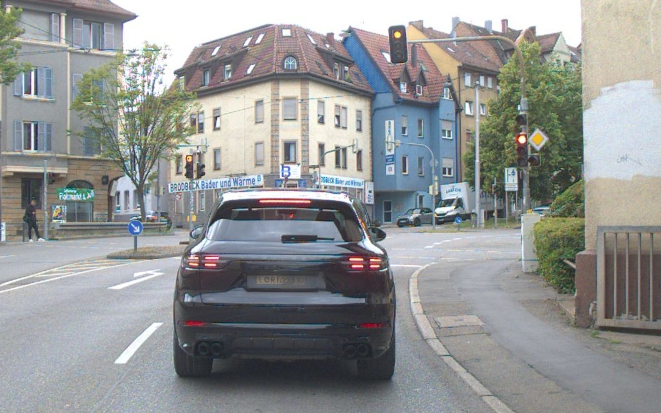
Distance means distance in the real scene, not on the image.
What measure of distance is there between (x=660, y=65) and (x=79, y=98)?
4854 cm

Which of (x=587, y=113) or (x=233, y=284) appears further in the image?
(x=587, y=113)

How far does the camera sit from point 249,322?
7.75m

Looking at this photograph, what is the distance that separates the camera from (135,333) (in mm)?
11335

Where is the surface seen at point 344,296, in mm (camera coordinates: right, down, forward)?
(112, 715, 7981)

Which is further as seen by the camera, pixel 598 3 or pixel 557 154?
pixel 557 154

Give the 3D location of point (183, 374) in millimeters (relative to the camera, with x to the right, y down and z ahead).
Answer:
(-1285, 1400, 8352)

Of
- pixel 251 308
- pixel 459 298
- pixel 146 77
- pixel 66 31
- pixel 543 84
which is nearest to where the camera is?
pixel 251 308

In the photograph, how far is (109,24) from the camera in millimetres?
62331

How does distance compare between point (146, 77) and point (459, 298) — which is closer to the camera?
point (459, 298)

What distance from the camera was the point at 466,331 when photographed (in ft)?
37.7

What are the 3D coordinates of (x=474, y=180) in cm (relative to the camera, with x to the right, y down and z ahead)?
(1089, -184, 7349)

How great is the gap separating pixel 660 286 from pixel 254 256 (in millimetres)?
5227

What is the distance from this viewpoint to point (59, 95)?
5899cm

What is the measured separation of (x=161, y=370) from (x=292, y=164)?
65.2 m

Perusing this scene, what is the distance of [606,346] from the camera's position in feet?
32.7

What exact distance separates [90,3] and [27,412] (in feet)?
190

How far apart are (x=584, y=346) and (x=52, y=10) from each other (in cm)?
5444

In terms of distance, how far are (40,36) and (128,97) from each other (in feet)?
30.8

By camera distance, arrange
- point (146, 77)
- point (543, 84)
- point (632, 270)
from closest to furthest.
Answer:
1. point (632, 270)
2. point (146, 77)
3. point (543, 84)

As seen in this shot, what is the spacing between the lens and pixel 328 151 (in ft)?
236

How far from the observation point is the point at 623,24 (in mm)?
11366

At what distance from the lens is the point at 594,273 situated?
447 inches
